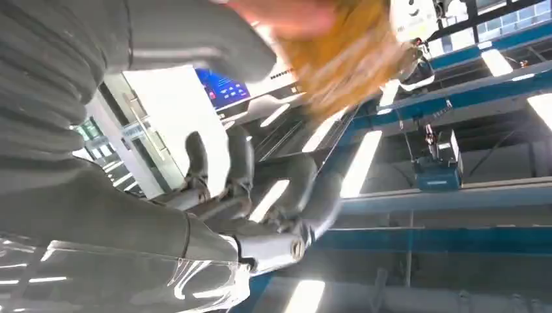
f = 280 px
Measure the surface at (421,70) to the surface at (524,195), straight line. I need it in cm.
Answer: 103.3 cm
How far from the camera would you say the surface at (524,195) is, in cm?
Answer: 176.8 cm
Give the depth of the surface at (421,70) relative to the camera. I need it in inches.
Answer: 68.1 in
